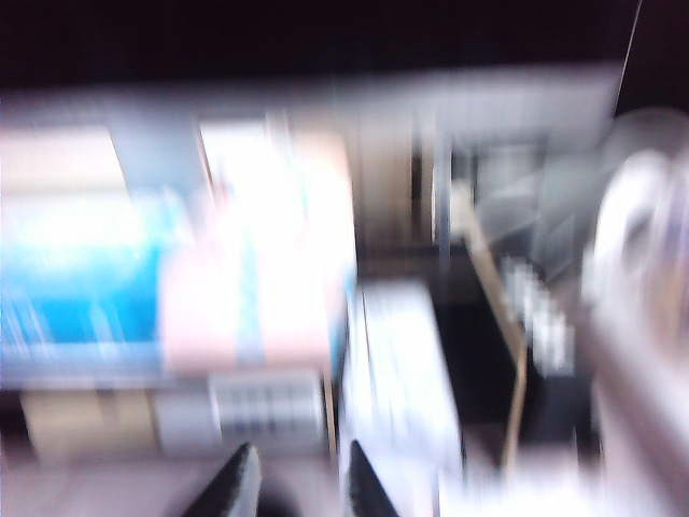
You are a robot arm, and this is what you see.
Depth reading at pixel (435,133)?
0.319 metres
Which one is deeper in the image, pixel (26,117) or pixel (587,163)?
pixel (587,163)
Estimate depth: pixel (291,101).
0.310 metres
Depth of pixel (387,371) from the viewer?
0.348 metres
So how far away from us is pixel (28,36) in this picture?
0.288 metres
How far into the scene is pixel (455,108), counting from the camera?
0.315 metres
